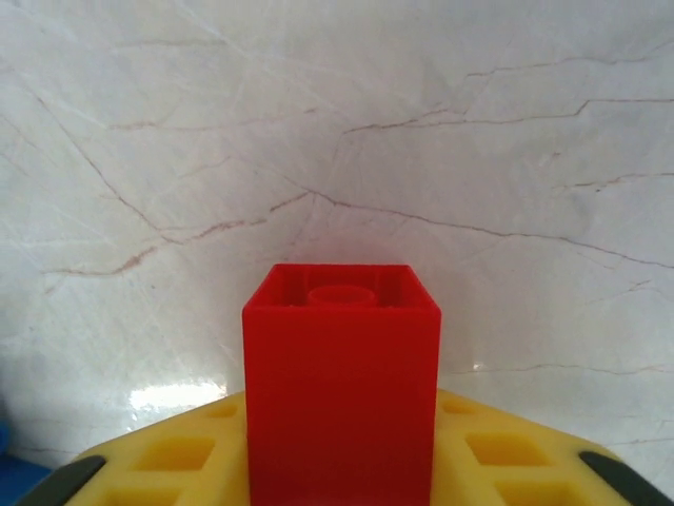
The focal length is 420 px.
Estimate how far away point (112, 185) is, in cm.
9.5
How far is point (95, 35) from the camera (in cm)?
8.9
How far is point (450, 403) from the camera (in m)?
0.081
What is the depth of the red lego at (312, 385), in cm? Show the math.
True size: about 3.0 cm
Edges: (246, 385), (436, 385)
Size in pixels = 436 - 246 = 190 px
Distance from the camera = focal length * true size / size in pixels = 420 * 3.0 / 190 = 6.6 cm
